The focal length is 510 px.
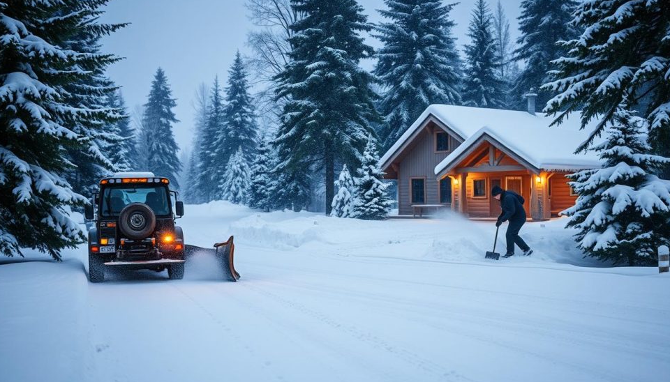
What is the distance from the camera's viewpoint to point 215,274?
12.1m

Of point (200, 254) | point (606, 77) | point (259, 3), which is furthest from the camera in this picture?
point (259, 3)

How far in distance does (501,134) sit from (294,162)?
12.1 m

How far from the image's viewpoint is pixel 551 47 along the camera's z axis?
148 feet

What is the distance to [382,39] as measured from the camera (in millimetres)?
44387

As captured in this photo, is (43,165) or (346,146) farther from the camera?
(346,146)

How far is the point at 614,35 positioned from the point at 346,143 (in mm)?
17223

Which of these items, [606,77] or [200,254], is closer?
[200,254]

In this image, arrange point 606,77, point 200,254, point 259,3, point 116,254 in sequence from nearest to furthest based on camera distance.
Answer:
point 116,254 < point 200,254 < point 606,77 < point 259,3

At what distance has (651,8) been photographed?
1454 centimetres

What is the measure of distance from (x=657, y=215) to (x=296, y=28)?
2381cm

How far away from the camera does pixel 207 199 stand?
7761 cm

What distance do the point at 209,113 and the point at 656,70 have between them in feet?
216

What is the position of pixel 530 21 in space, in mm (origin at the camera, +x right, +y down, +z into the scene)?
(17978, -15543, 46946)

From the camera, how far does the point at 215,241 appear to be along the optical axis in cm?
2188

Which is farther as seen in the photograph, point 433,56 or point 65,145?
point 433,56

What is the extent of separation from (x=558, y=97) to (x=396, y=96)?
93.1 feet

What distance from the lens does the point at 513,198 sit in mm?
14110

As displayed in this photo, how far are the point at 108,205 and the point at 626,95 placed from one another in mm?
14752

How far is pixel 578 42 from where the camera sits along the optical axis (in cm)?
1534

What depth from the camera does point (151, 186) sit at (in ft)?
38.7

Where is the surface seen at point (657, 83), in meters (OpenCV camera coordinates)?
(9.62, -3.22, 15.25)

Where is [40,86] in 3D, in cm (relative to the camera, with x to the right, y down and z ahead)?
(-655, -232, 1145)
